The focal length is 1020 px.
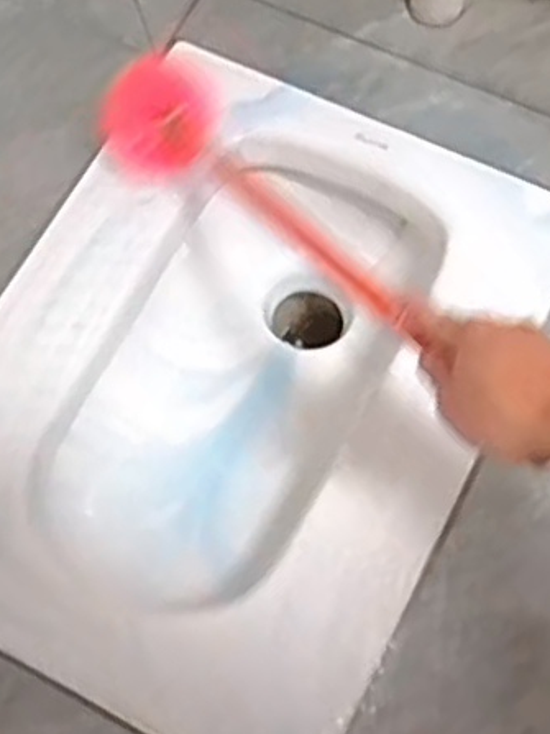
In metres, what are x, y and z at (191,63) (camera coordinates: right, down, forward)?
(-0.076, -0.276, 0.925)

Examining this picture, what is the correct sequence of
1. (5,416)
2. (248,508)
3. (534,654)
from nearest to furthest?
(534,654), (5,416), (248,508)

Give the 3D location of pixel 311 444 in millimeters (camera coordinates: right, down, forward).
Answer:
(33, 70, 930)

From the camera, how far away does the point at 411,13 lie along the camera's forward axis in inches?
37.45

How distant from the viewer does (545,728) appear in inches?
27.56

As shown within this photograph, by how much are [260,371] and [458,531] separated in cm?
27.0

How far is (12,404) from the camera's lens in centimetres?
82.1

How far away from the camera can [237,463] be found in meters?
0.917

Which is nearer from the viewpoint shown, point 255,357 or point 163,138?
point 163,138

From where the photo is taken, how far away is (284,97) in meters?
0.911

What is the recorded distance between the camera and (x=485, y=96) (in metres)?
0.905

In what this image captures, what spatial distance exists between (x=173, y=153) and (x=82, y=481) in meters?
0.288

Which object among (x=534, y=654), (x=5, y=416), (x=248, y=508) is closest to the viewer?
(x=534, y=654)

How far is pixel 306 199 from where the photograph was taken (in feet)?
3.119

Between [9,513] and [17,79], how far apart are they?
1.300 ft

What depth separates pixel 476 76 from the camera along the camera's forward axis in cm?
91.0

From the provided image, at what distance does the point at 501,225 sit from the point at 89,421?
0.391 meters

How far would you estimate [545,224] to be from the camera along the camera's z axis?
0.860 meters

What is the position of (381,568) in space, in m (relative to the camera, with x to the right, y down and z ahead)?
(0.078, 0.148, 0.746)

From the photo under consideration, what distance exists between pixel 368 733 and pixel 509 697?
101 millimetres

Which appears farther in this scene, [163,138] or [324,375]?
[324,375]

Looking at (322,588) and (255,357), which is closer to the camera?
(322,588)

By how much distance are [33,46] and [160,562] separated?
1.558 feet
